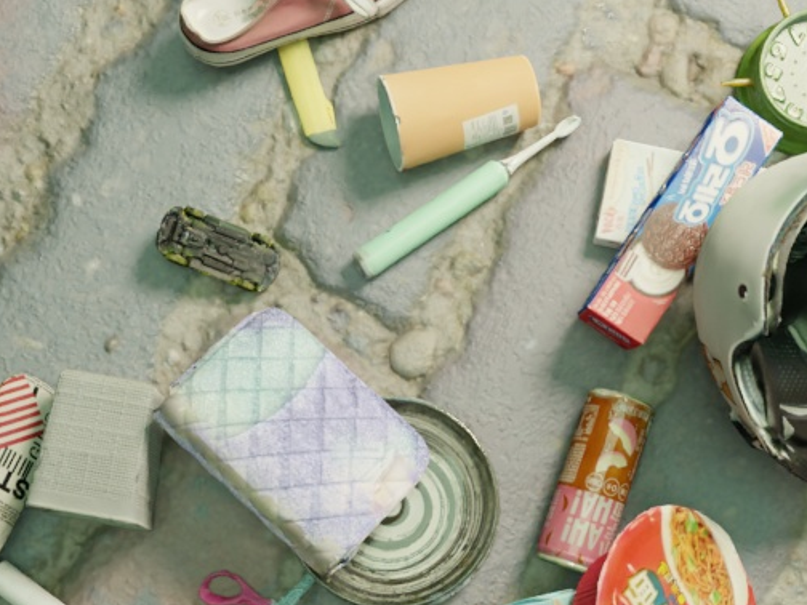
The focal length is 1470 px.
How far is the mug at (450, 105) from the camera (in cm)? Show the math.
Endpoints: (381, 126), (541, 103)
Actual span ≈ 13.3 cm
Span in the image = √((541 - 381)² + (126 - 103)²) = 162 px
Depth = focal length · actual span / span in the image = 1470 · 13.3 / 162 = 120.7 cm
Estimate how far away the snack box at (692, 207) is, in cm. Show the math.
Endpoints: (754, 113), (605, 335)
Actual span ≈ 21.5 cm
Span in the image = √((754 - 605)² + (335 - 113)²) = 267 px
Depth = focal length · actual span / span in the image = 1470 · 21.5 / 267 = 118.4 cm
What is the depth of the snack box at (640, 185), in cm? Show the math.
Endpoints: (631, 141), (612, 248)
Actual span ≈ 9.0 cm
Span in the image = √((631 - 612)² + (248 - 141)²) = 109 px
Depth = focal length · actual span / span in the image = 1470 · 9.0 / 109 = 121.4 cm
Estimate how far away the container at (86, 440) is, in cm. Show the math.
Endpoints: (115, 377), (89, 518)
Actual span ≈ 11.7 cm
Span in the image = √((115 - 89)² + (518 - 377)²) = 143 px
Depth = focal length · actual span / span in the image = 1470 · 11.7 / 143 = 120.3 cm
